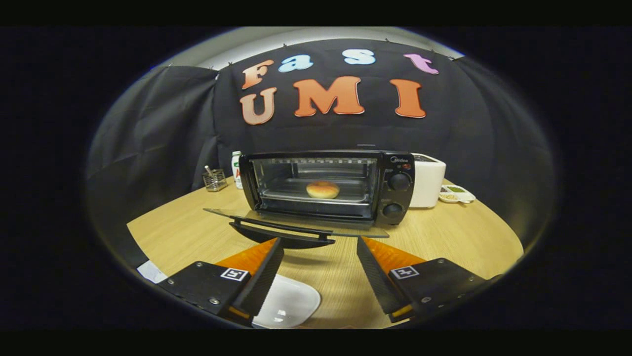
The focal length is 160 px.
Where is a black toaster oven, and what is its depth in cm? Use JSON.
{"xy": [376, 192], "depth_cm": 28.5}
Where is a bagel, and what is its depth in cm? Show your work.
Pixel: (323, 189)
Opposite edges: (306, 189), (339, 189)
Span in the image = 339 - 306 = 33 px
True span ≈ 7.7 cm
Distance = focal length · true span / span in the image = 160 · 7.7 / 33 = 37.3 cm
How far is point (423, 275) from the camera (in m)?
0.063
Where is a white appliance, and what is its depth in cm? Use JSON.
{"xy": [428, 166], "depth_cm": 34.9}
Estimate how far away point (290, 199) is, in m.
0.382
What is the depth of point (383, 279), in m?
0.075
